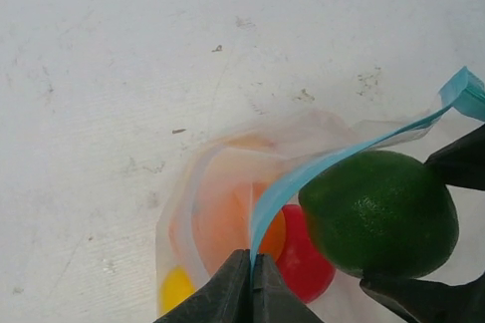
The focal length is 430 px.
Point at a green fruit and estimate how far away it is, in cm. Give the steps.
Pixel: (377, 205)
Opposite edges: (319, 250), (445, 186)
Span in the image = sqrt((445 - 319)**2 + (250 - 186)**2) = 141 px
Actual span ~ 6.8 cm
Depth = focal length * actual span / span in the image = 430 * 6.8 / 141 = 20.7 cm
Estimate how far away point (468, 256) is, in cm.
39.8
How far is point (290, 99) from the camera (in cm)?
41.5
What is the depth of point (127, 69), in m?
0.407
